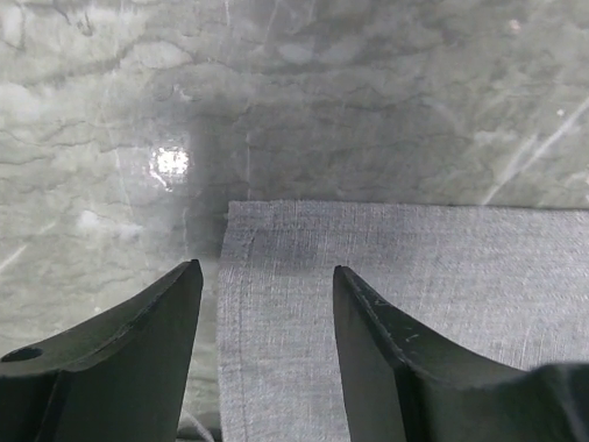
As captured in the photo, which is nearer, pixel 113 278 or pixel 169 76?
pixel 169 76

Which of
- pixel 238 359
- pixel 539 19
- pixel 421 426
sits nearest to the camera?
pixel 421 426

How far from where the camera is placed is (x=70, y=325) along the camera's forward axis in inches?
7.03

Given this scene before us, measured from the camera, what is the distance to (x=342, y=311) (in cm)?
12.6

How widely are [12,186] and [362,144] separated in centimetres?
11.8

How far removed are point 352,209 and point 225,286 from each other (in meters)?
0.05

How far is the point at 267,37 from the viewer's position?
0.13 m

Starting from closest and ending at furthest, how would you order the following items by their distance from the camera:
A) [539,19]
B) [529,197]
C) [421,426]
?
[421,426], [539,19], [529,197]

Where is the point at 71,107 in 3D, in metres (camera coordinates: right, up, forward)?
(-0.069, 0.035, 0.139)

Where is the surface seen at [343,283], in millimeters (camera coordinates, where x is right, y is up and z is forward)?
(13, -17, 126)

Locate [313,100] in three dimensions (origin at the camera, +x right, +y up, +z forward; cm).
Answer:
(0.6, 3.7, 14.0)

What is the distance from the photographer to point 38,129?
0.466 ft

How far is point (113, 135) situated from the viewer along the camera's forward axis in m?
0.14

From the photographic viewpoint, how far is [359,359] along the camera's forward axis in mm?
99

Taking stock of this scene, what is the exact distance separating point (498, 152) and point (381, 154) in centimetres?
3.8

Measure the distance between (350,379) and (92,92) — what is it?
0.11 m

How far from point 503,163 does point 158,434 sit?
130mm

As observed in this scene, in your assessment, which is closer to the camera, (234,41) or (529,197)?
(234,41)

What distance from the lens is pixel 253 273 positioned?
0.17m

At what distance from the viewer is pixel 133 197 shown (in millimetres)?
154

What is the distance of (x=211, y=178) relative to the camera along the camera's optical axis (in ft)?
0.50

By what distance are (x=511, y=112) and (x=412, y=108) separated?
3.1cm

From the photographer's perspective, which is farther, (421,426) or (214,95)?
(214,95)
